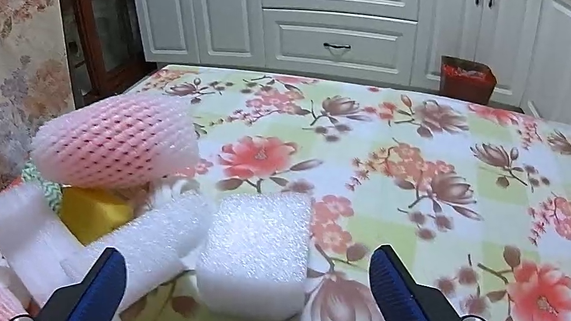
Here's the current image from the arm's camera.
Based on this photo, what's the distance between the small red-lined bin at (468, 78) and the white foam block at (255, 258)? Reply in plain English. Estimated: 141.8 cm.
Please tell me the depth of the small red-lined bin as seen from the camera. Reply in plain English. 123.1 cm from the camera.
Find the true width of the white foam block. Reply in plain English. Around 6.1 cm, I'd say.
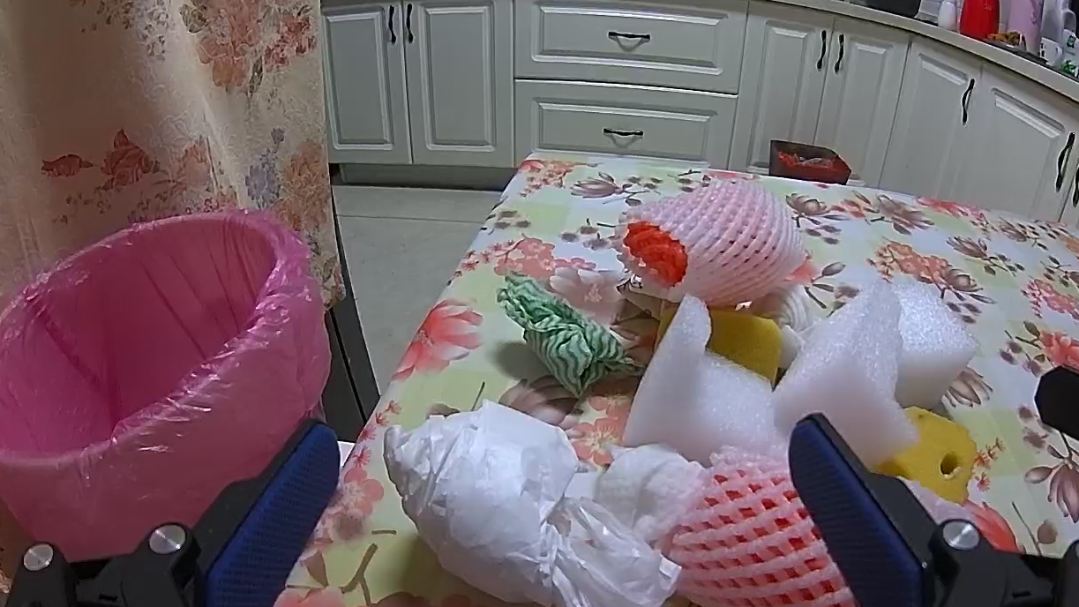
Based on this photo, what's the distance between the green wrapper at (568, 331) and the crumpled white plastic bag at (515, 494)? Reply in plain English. Estimated: 12.6 cm.
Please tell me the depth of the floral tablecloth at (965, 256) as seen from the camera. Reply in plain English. 44.3 cm from the camera.
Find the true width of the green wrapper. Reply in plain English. Around 3.5 cm, I'd say.
